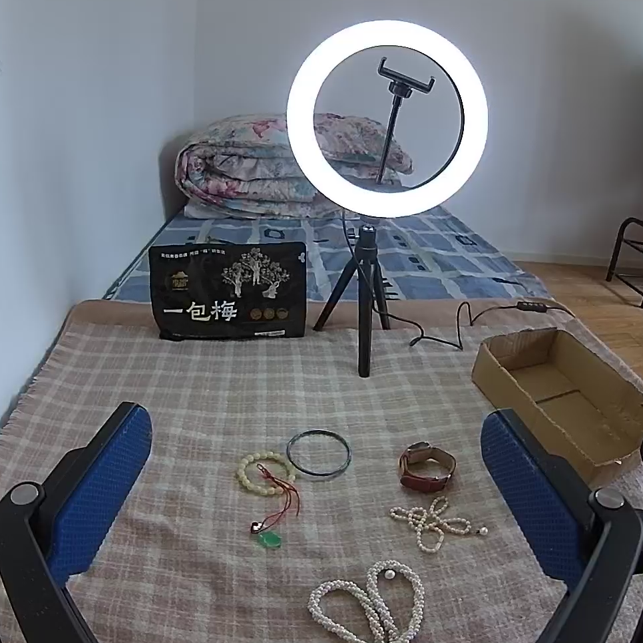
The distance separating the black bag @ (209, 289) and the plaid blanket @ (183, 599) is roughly seventeen inches.
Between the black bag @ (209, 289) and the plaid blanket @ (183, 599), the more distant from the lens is the black bag.
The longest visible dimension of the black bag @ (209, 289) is nine inches.
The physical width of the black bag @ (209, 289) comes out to six inches.
